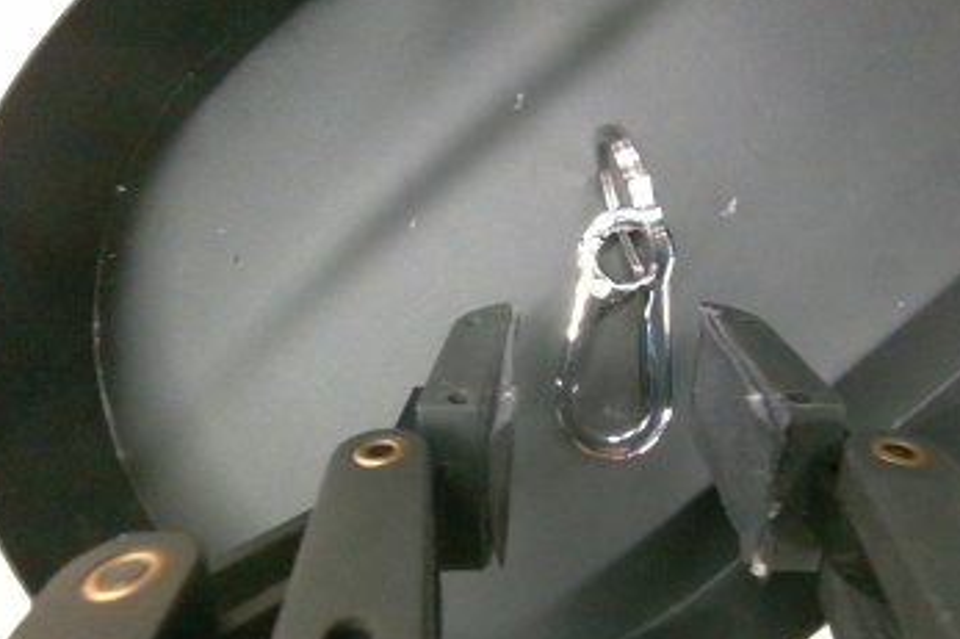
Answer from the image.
Prompt: How wide does the hand have to open to take the silver carabiner?
1. 19 mm
2. 30 mm
Response: 1. 19 mm

Prompt: How far from the camera would you say the silver carabiner is?
1. 122 mm
2. 79 mm
Response: 1. 122 mm

Prompt: Longest visible extent of the silver carabiner?
1. 67 mm
2. 140 mm
Response: 1. 67 mm

